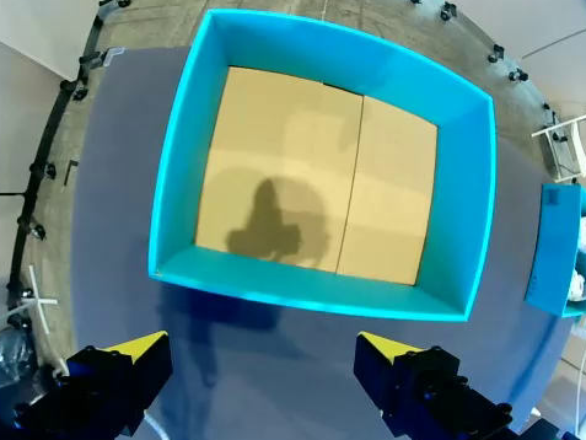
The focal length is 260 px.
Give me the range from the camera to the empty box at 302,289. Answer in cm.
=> Estimated at 26.7 centimeters.
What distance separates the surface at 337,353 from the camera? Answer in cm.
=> Around 38.9 centimeters.
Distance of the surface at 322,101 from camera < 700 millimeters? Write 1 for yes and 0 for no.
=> 1
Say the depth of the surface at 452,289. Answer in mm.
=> 295 millimeters or so.
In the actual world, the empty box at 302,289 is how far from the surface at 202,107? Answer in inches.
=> My estimate is 9.3 inches.
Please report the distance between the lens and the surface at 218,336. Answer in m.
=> It's about 0.366 meters away.
